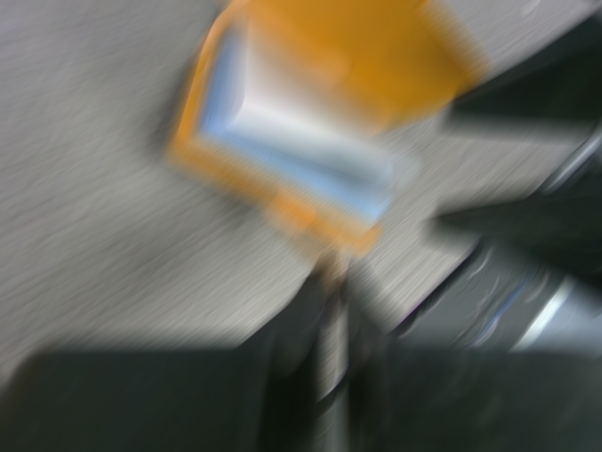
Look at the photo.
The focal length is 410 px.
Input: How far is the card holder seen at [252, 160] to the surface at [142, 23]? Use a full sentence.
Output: The actual distance between the card holder seen at [252, 160] and the surface at [142, 23] is close to 7.7 centimetres.
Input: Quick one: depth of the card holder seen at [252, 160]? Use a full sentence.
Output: The range from the camera to the card holder seen at [252, 160] is 15.6 centimetres.
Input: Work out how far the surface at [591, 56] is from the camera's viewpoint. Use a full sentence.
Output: The surface at [591, 56] lies at roughly 12.9 centimetres from the camera.
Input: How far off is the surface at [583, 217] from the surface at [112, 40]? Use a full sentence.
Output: Measured point to point, the surface at [112, 40] and the surface at [583, 217] are 18.0 centimetres apart.
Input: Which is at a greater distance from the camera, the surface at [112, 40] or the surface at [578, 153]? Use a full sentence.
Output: Between the surface at [578, 153] and the surface at [112, 40], the one that lies farther from the camera is the surface at [578, 153].
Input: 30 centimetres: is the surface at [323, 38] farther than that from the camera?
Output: No.
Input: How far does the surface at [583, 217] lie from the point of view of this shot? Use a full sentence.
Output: The surface at [583, 217] appears at a camera distance of 10.5 centimetres.
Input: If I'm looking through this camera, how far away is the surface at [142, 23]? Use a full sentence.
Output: Judging by eye, the surface at [142, 23] is 17.3 centimetres from the camera.
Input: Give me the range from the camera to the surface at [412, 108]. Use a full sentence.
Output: Judging by eye, the surface at [412, 108] is 20.5 centimetres from the camera.
